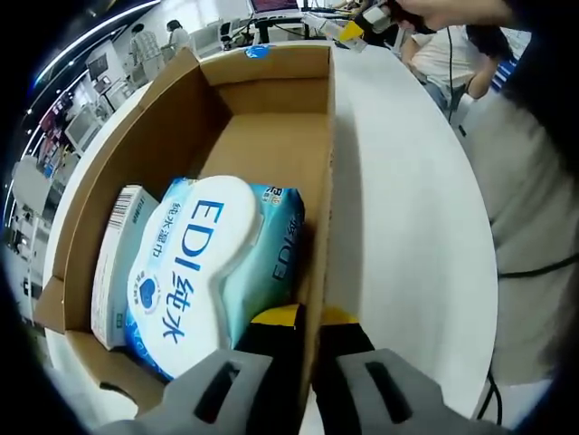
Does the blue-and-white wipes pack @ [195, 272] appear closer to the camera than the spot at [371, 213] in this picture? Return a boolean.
True

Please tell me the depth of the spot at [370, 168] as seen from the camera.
Estimated at 17 cm.

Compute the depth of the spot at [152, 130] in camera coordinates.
Approximately 12 cm.

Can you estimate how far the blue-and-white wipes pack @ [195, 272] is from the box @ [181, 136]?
Around 16 cm.

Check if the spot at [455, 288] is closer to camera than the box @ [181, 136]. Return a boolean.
True

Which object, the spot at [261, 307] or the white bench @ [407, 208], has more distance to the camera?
The white bench @ [407, 208] is farther.

